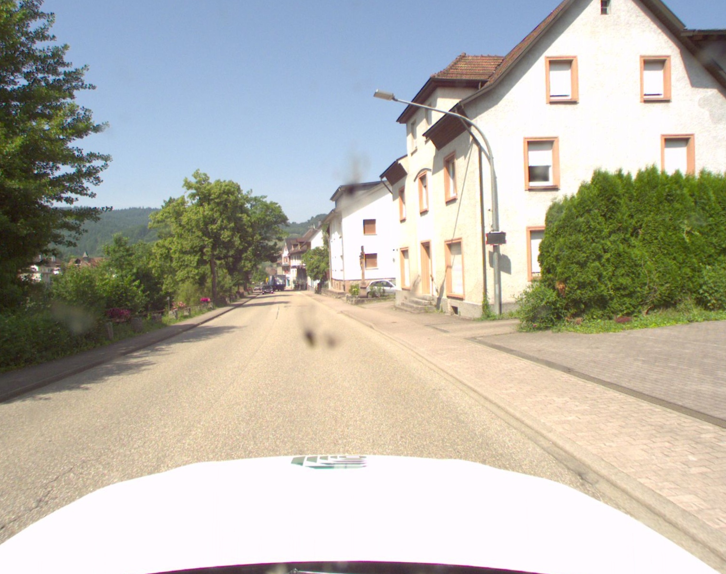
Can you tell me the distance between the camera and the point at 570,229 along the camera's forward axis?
1133 cm

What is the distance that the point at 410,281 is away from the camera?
79.5 feet

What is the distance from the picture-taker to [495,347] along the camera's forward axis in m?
9.99

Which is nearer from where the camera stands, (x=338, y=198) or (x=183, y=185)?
(x=183, y=185)

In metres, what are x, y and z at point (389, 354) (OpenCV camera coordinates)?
(0.52, 1.42, 9.94)

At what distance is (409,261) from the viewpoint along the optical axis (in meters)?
24.1

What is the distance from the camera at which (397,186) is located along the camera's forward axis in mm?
25784

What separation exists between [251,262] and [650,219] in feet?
210

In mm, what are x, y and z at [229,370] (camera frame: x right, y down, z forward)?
(-2470, 1517, 8288)

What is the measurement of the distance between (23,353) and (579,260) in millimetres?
12662

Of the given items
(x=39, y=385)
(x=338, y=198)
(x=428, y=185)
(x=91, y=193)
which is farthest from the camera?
(x=338, y=198)

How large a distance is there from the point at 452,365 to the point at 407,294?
1644 cm

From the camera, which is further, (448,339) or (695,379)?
(448,339)

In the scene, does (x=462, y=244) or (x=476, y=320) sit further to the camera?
(x=462, y=244)

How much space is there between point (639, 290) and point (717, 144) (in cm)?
959

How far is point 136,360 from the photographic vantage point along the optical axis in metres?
10.3

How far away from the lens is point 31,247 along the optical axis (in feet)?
37.0

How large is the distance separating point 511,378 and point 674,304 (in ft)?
23.1

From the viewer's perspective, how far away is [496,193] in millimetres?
15976

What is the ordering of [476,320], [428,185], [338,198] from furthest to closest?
[338,198], [428,185], [476,320]

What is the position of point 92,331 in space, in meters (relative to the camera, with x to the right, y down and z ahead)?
(-7.42, 1.20, 12.02)

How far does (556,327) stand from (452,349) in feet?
10.1

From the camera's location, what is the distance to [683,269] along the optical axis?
11.5 m
